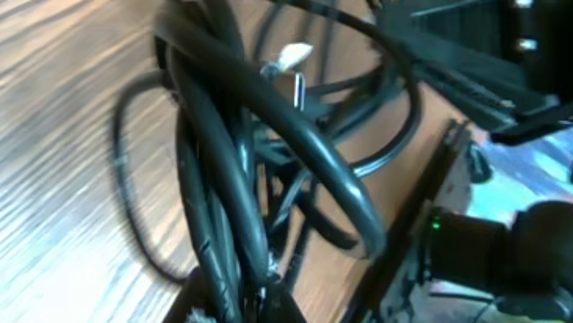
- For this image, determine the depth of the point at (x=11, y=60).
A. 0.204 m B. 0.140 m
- A. 0.204 m
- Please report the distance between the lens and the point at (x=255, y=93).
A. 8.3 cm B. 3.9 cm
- A. 8.3 cm
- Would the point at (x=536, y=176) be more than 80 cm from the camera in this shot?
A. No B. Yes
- B. Yes
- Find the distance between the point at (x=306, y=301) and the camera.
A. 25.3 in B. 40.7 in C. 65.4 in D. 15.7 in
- D. 15.7 in
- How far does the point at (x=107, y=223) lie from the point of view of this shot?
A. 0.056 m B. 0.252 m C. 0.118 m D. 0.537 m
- B. 0.252 m
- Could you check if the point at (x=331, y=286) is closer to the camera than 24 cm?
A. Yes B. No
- B. No
